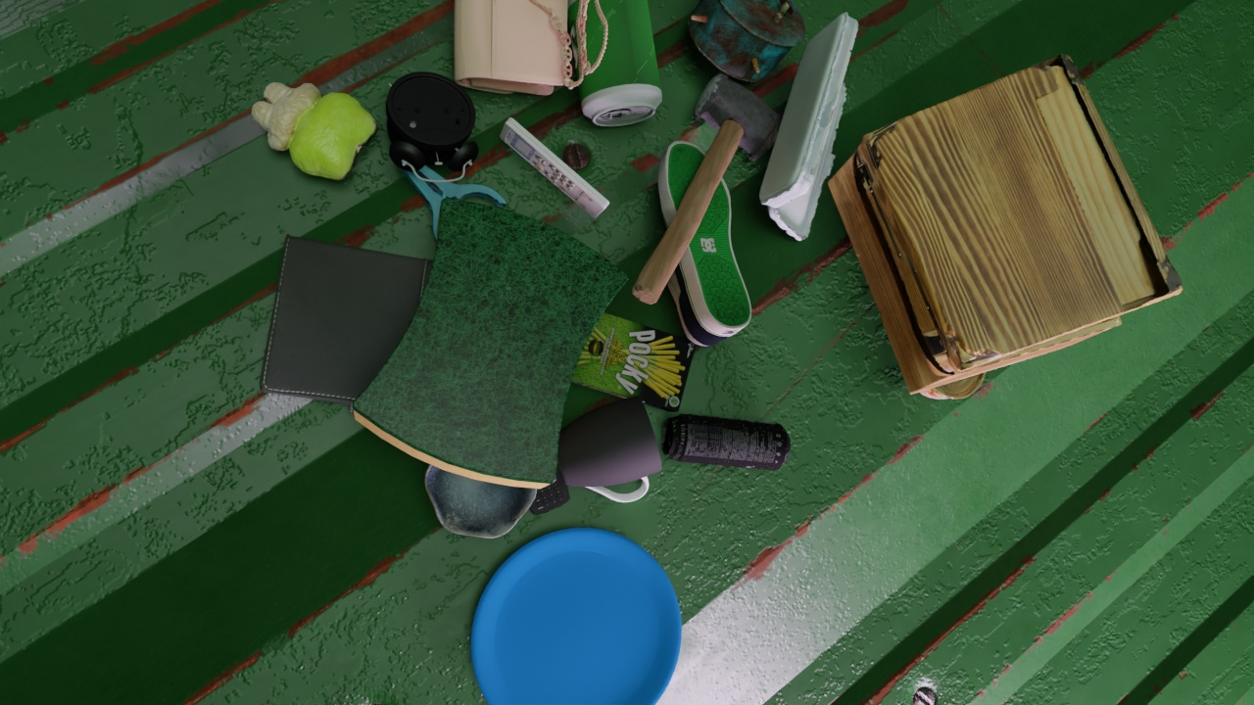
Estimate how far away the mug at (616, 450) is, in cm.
94.7
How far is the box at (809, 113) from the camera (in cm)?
99.2
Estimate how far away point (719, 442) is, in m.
0.961
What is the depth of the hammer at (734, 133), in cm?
94.5
